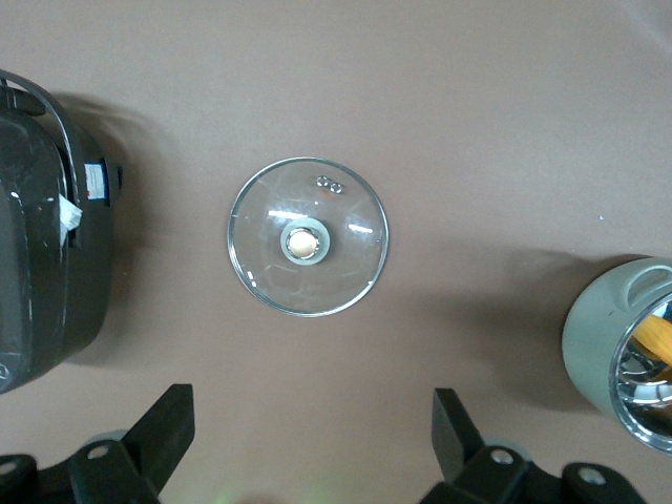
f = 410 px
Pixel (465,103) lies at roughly 574 millimeters from the camera.
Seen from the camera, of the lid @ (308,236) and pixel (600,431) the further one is pixel (600,431).
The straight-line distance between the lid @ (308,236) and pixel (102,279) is 294 millimeters.
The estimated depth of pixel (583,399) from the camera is 654 millimeters.
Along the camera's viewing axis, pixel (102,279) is 564 millimeters out.
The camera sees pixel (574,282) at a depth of 618 millimeters.
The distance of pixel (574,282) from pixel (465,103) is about 318 millimeters.
